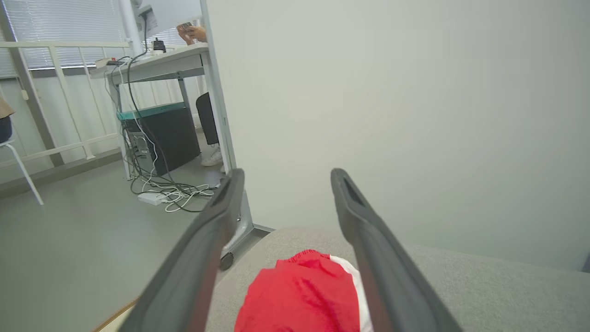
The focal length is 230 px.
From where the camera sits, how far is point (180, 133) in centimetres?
179.2

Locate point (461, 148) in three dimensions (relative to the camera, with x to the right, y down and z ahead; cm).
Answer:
(36.6, -2.4, 49.1)

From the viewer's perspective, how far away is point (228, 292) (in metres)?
0.301

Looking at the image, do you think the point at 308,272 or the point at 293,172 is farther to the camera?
the point at 293,172

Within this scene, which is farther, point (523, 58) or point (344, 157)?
point (344, 157)

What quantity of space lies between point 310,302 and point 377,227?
0.180 meters

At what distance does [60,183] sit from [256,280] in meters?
2.702

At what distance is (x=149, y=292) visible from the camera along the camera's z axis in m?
0.055

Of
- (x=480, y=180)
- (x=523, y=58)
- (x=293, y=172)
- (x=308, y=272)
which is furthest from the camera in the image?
(x=293, y=172)

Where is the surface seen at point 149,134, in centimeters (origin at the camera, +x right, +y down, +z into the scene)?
(-103.0, -17.3, 156.6)

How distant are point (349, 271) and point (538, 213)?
51.1 cm

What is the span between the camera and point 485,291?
0.813 feet

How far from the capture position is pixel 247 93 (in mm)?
705

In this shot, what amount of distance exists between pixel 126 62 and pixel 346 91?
1170mm

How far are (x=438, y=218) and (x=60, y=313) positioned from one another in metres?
1.251

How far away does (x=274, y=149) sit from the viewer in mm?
734

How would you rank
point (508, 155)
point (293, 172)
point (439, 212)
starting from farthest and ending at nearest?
point (293, 172)
point (439, 212)
point (508, 155)

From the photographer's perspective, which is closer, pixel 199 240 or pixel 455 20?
pixel 199 240

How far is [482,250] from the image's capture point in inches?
21.25

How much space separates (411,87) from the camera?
497 mm

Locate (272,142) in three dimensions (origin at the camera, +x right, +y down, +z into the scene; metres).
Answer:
(-0.073, -0.054, 0.726)

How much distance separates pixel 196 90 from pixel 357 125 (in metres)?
2.281

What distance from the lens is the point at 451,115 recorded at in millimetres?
479
